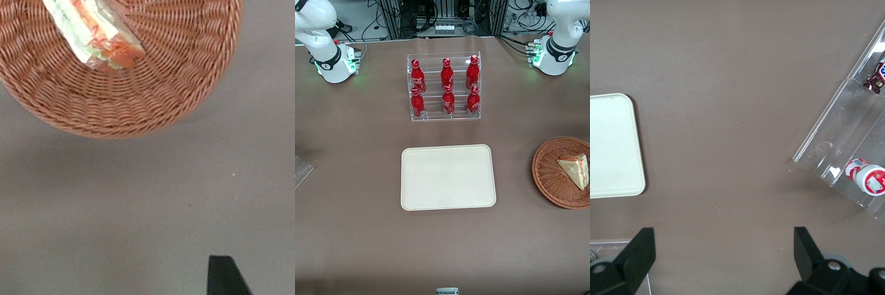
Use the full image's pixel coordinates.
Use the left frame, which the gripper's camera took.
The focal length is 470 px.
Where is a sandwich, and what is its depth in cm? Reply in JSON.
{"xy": [87, 20], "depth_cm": 46.9}
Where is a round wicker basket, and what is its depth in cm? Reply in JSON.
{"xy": [177, 71], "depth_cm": 57.8}
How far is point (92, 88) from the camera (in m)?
0.591
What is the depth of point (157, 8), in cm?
55.7
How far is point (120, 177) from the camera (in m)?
0.638
